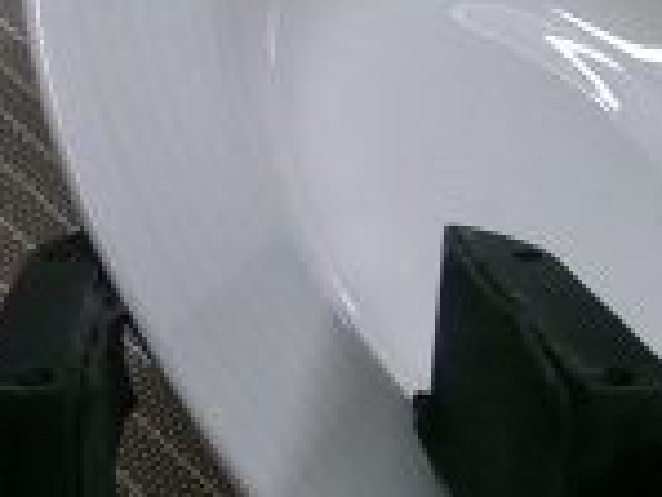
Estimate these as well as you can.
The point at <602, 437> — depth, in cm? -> 7.5 centimeters.
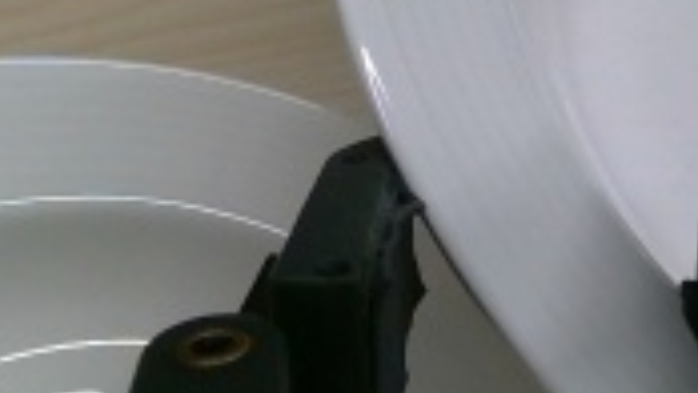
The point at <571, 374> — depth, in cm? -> 8.6 centimeters.
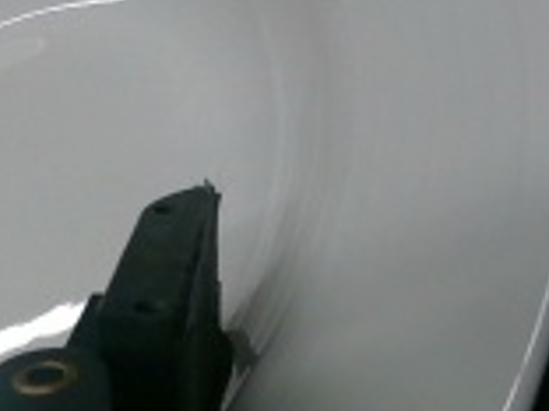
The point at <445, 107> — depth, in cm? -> 8.3 centimeters.
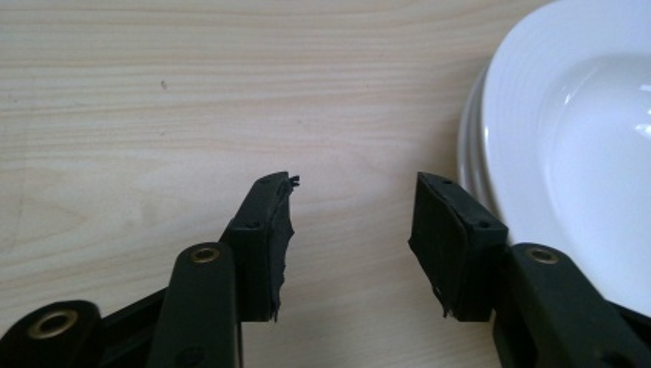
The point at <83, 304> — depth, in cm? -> 6.1 centimeters.
